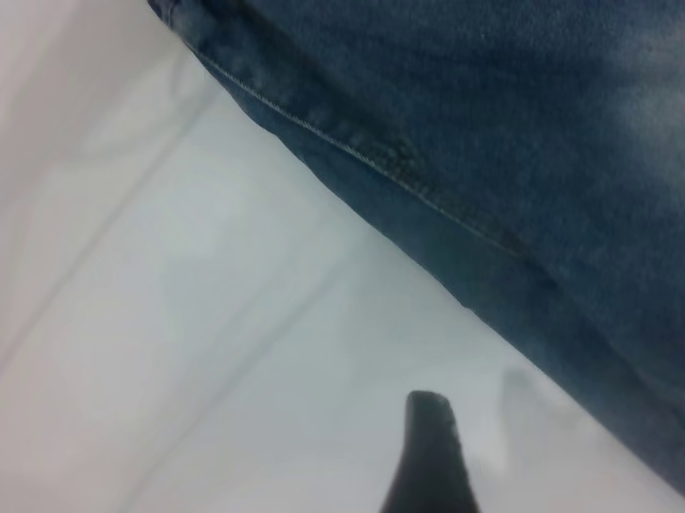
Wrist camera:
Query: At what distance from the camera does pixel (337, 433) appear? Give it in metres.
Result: Somewhere near 0.306 m.
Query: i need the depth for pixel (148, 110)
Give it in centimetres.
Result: 36.2 cm.
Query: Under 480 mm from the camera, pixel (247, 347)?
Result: Yes.
